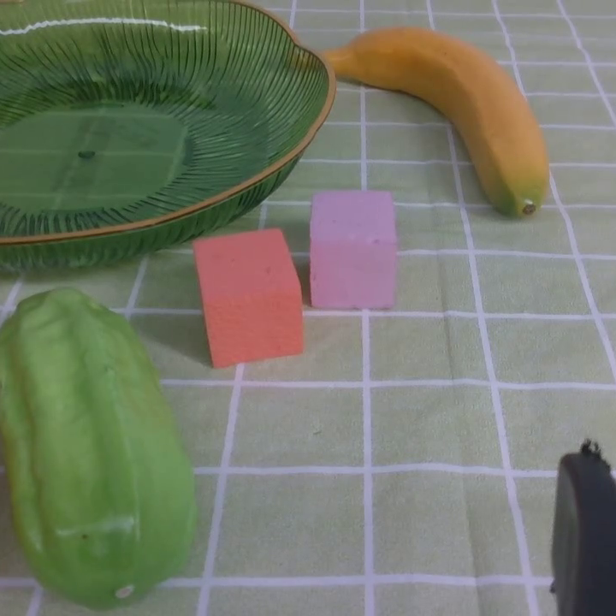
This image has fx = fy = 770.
Query: After rotating the image 180 degrees, does the orange cube at (250, 285) appear to the left of the gourd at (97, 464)?
[a] no
[b] yes
Result: b
Query: Which side of the image, left or right, is nearer to the gourd?
[a] right
[b] left
Result: b
